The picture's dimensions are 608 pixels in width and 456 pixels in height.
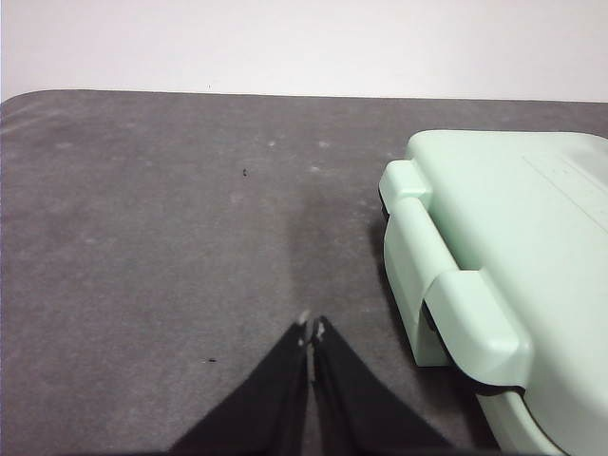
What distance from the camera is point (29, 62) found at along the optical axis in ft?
2.084

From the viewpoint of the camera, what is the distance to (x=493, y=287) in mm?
198

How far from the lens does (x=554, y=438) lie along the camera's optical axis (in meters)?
0.160

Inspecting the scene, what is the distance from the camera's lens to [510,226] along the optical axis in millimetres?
227

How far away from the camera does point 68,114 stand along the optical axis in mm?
582

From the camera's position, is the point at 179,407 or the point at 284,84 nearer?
the point at 179,407

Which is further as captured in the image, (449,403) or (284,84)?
(284,84)

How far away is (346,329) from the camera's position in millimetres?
279

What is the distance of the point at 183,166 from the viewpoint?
46.2cm

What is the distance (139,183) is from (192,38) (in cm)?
31.4

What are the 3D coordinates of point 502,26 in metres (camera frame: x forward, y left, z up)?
(0.659, -0.290, 0.308)

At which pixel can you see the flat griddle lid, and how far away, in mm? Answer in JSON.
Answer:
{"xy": [512, 256], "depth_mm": 206}

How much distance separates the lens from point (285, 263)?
33.3 cm

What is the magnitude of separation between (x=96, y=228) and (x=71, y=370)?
0.485ft

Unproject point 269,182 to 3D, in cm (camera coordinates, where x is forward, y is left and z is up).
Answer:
(44.2, 4.3, 4.7)

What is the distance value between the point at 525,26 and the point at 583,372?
66.4 cm

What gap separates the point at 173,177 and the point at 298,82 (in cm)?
32.4
